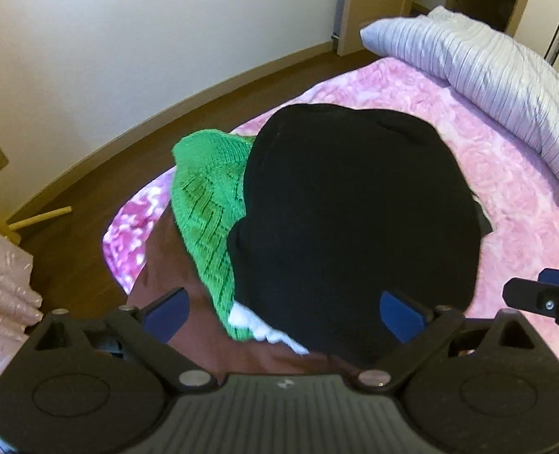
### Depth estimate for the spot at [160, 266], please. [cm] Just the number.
36.8

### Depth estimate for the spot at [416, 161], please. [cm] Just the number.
32.6

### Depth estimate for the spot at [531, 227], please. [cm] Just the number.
46.6

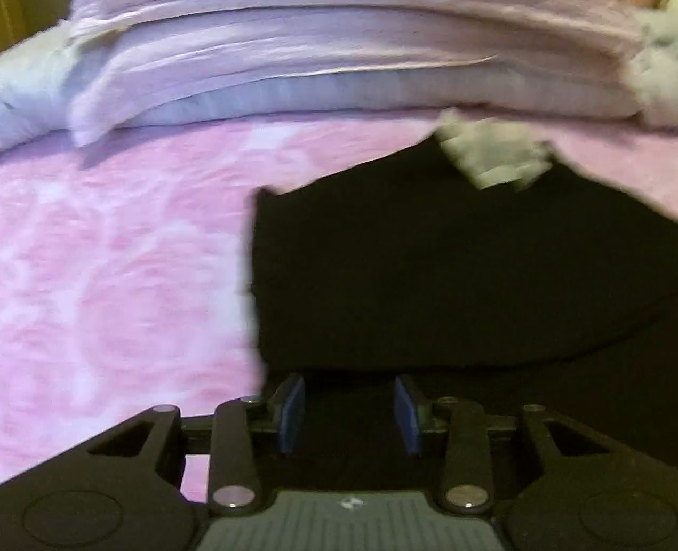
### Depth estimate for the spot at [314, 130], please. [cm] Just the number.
42.1

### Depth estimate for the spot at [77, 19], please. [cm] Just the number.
33.1

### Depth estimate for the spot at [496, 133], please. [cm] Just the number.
36.9

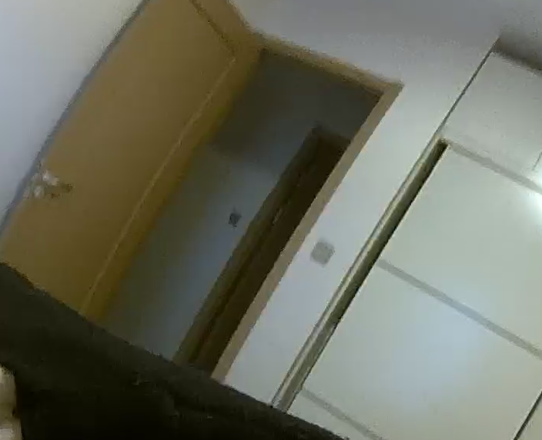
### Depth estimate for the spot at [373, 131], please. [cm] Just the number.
274.9

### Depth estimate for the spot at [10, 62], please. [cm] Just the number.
195.3

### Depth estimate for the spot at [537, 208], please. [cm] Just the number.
241.8

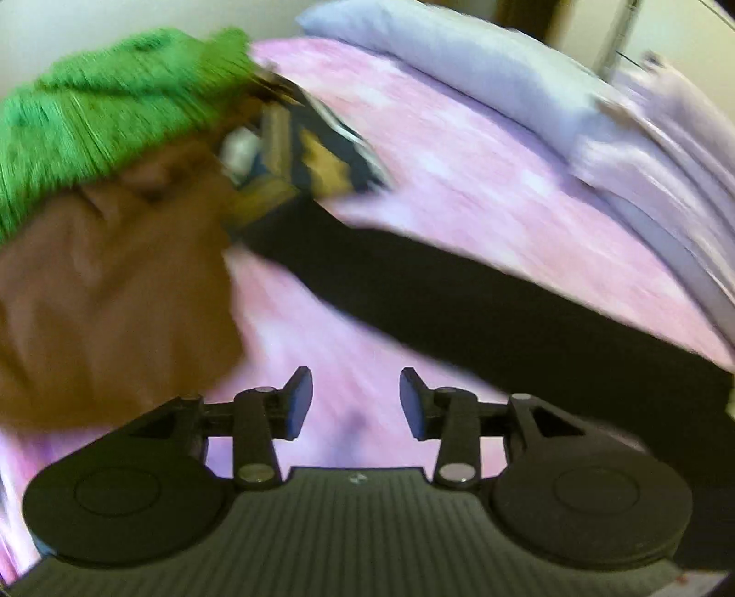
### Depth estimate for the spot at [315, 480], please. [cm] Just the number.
6.2

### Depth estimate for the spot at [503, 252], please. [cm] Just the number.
32.0

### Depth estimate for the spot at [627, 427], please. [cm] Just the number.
23.3

